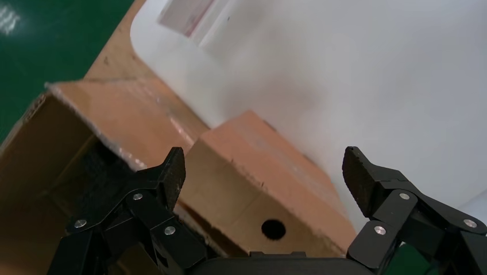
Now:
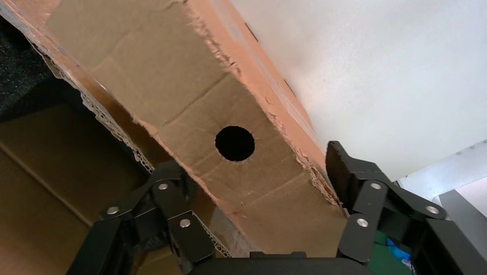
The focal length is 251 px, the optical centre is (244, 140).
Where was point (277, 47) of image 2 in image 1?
[292, 133]
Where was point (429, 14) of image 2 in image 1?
[407, 91]
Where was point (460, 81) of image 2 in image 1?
[453, 135]
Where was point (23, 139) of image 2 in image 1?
hidden
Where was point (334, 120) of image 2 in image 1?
hidden
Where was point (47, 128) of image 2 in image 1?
hidden
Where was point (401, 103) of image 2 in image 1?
[407, 159]
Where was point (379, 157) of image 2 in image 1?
hidden
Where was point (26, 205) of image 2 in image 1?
out of view
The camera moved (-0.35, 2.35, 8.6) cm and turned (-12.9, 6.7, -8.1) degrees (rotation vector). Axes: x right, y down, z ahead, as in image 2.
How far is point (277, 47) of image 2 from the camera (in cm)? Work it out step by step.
In image 1: (292, 133)
Lens distortion: small
With the camera's turn undone = (292, 133) rotated by (12.9, -6.7, 8.1) degrees = (268, 81)
Disparity in y = 81 - 47 = 34 px
Pixels from centre = 81 - 140 = -59 px
Depth = (focal length * move down - pixels from centre * move ahead) / disparity = (251 * 2.35 - (-59) * 8.6) / 34 = (589.85 - (-507.4)) / 34 = 1097.25 / 34 = 32.3 cm
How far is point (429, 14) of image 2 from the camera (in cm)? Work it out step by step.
In image 1: (407, 91)
Lens distortion: small
With the camera's turn undone = (407, 91) rotated by (12.9, -6.7, 8.1) degrees = (385, 56)
Disparity in x = 385 - 429 = -44 px
Pixels from centre = 385 - 244 = 141 px
Depth = (focal length * move right - pixels from centre * move ahead) / disparity = (251 * (-0.35) - 141 * 8.6) / (-44) = (-87.85 - 1212.6) / (-44) = -1300.45 / (-44) = 29.6 cm
